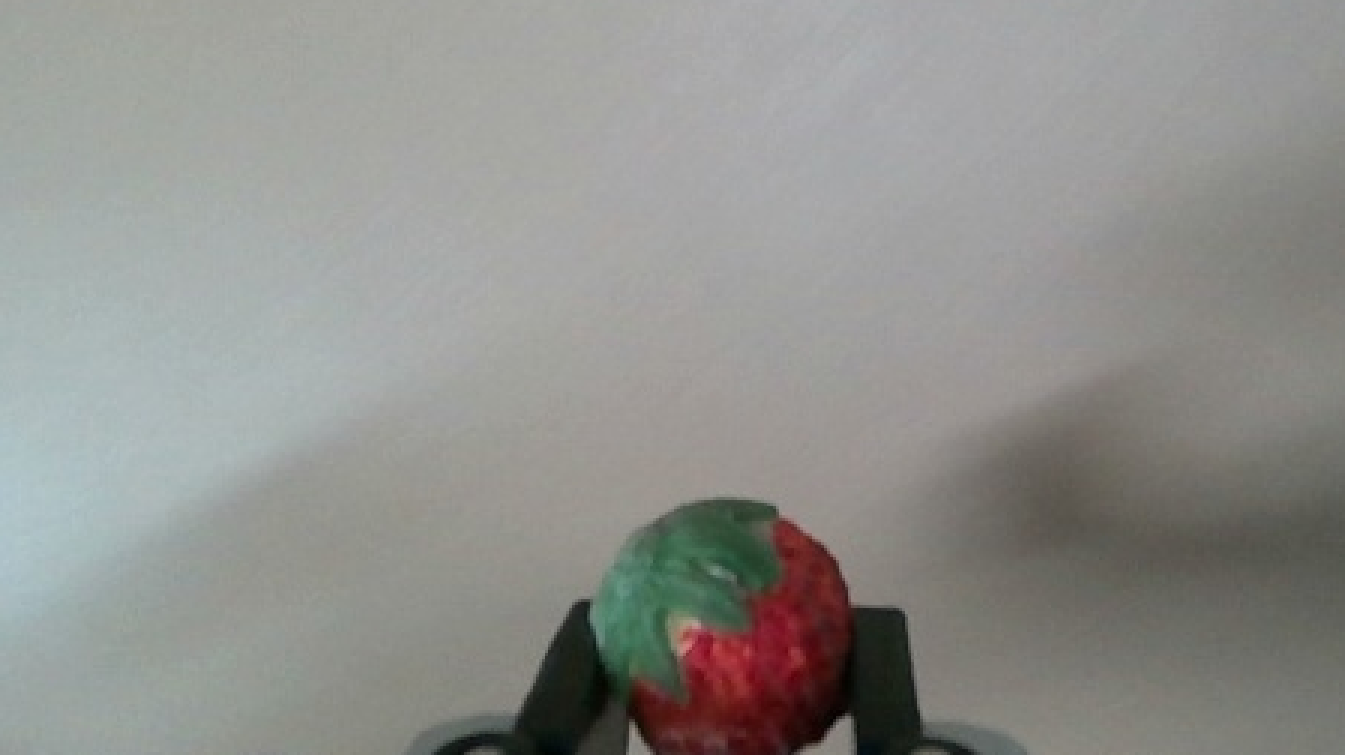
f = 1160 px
- How wide does the hand have to open to take the strawberry? In mm, please. Roughly is fine.
= 31
- How far is the strawberry from me, looking through this camera? In mm, please. Roughly is fine.
= 138
